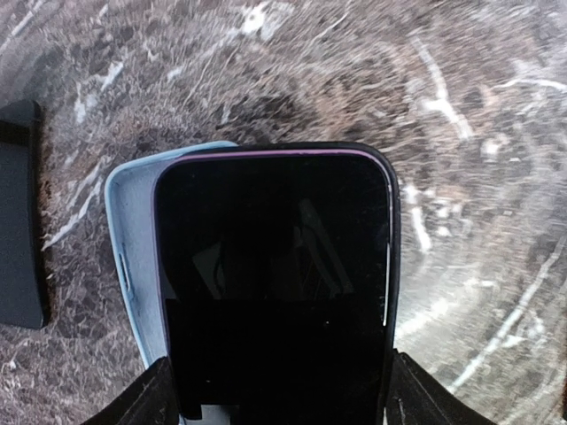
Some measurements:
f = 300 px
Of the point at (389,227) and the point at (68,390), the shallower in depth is the point at (389,227).
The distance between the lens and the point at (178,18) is 15.0 cm.
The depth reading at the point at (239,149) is 8.8 cm.
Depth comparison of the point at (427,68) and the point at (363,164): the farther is the point at (427,68).
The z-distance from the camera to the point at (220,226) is 8.7 cm.
